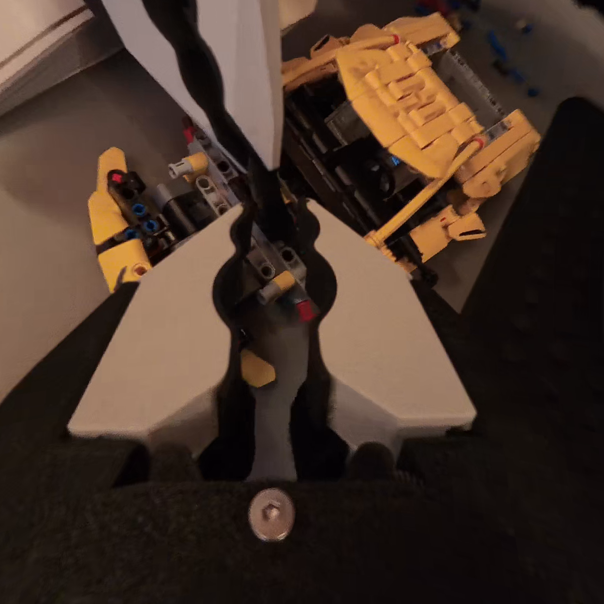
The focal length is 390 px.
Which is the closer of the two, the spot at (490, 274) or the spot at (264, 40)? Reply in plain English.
The spot at (264, 40) is the nearer one.
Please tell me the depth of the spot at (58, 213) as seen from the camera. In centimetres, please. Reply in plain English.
That's 15.5 cm.
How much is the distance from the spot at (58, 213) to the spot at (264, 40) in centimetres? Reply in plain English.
Around 11.1 cm, point to point.
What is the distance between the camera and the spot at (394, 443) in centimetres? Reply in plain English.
6.9 cm or so.
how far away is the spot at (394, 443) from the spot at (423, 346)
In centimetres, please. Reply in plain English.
I'd say 2.1 cm.
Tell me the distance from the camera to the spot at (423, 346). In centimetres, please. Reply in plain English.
I'd say 8.2 cm.
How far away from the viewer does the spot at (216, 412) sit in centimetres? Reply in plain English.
It's about 7.3 cm away.
